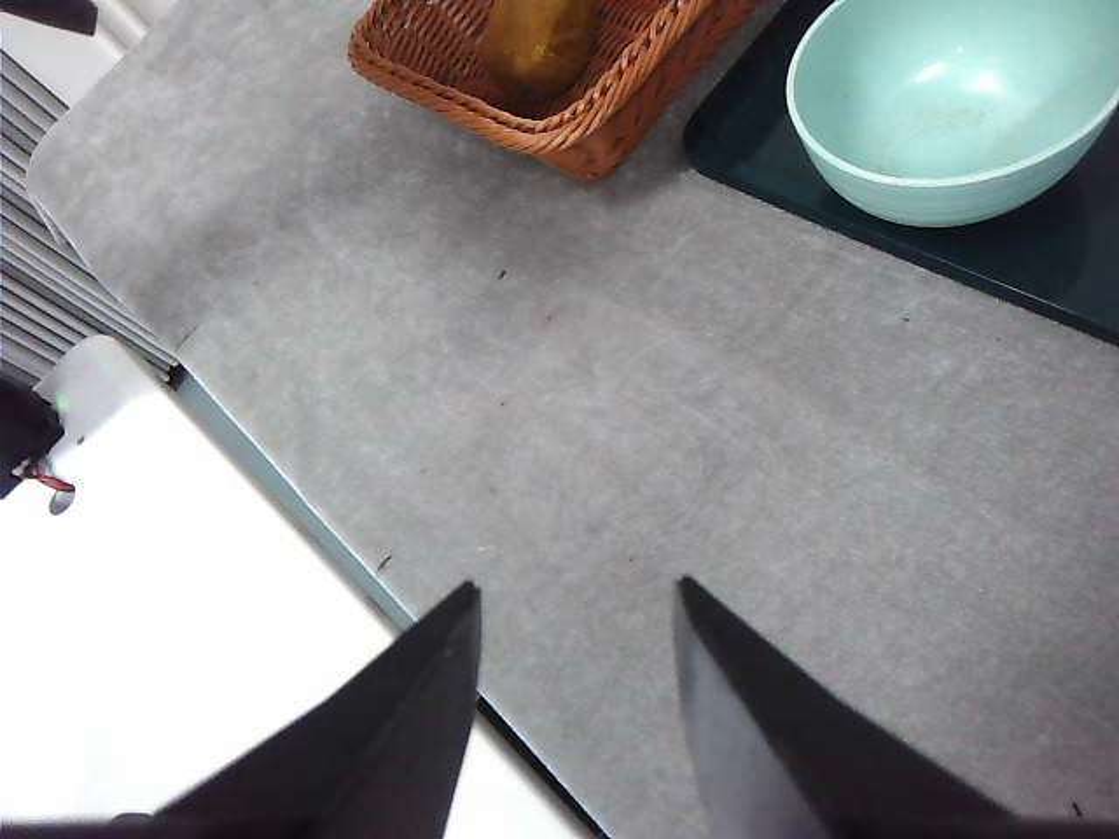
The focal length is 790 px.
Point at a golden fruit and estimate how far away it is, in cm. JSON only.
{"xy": [539, 42], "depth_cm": 40.4}
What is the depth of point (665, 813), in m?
0.28
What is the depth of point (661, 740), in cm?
28.5
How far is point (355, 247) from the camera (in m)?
0.46
